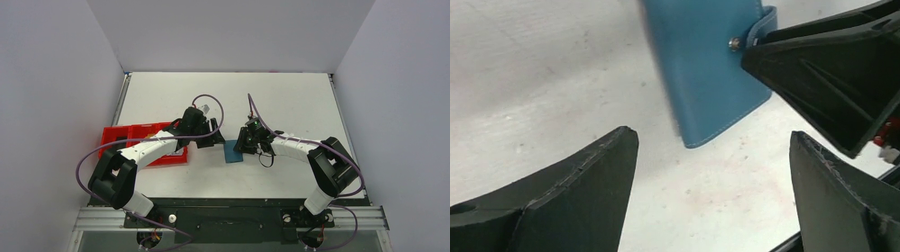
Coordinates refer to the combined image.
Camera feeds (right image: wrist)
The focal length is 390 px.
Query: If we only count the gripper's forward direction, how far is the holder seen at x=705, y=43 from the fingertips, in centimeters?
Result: 8.1
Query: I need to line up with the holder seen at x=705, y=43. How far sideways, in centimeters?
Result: 0.7 left
